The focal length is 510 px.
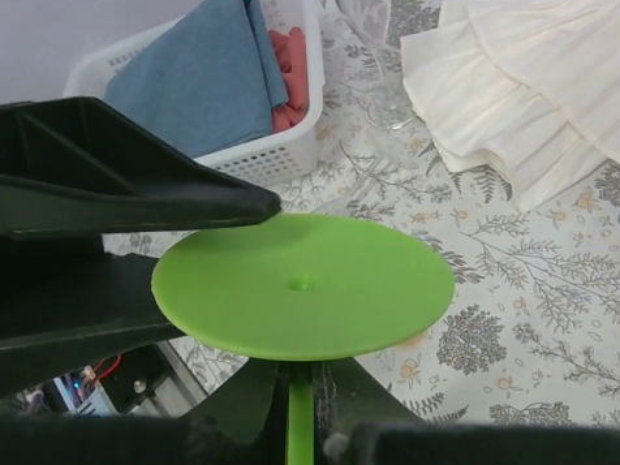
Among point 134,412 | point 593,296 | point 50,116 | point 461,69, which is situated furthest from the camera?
point 461,69

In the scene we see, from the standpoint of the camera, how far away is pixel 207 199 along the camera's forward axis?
12.8 centimetres

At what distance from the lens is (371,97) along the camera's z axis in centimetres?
63.3

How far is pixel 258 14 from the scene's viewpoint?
0.595m

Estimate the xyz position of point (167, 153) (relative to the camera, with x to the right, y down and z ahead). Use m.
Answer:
(-0.043, -0.024, 0.154)

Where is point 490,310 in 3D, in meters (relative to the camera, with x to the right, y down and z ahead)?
(0.160, 0.070, 0.450)

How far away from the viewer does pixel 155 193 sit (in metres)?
0.130

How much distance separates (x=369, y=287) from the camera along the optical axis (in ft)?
0.401

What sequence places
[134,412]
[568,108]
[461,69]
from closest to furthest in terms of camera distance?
[568,108]
[134,412]
[461,69]

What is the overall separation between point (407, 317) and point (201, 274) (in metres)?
0.051

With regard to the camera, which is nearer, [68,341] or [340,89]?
[68,341]

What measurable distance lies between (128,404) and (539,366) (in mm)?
396

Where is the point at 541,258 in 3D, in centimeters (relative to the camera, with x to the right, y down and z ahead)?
(20.9, 2.4, 45.9)

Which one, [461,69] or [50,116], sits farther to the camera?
[461,69]

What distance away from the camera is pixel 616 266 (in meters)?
0.433

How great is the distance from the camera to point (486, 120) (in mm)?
517

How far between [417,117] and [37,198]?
522mm

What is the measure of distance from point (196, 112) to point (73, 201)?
1.679 feet

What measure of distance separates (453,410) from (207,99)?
427 millimetres

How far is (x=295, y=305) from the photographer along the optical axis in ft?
0.375

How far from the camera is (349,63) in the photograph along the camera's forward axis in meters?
0.677

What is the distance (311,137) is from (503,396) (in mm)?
305

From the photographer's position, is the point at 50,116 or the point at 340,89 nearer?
the point at 50,116
